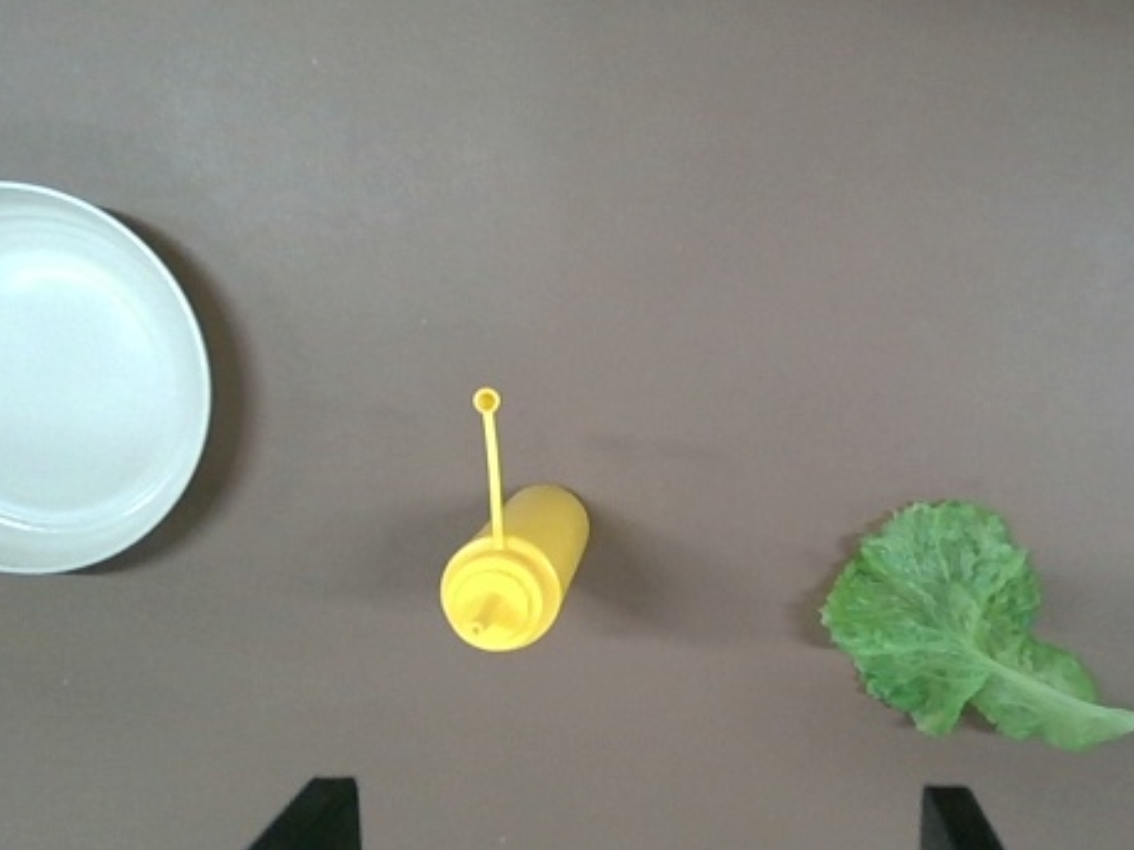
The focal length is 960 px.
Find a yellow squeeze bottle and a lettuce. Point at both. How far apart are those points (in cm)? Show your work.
Yellow squeeze bottle: pixel (503, 583), depth ~ 36.6 cm
Lettuce: pixel (934, 603), depth ~ 50.5 cm
Difference across the image ~ 19.9 cm
Depth difference = 50.5 - 36.6 = 13.9 cm
Total distance = sqrt(difference across the image**2 + depth difference**2) = sqrt(19.9**2 + 13.9**2) = 24.3 cm
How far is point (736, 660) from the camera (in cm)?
52.7
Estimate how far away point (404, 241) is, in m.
0.498
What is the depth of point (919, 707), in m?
0.521
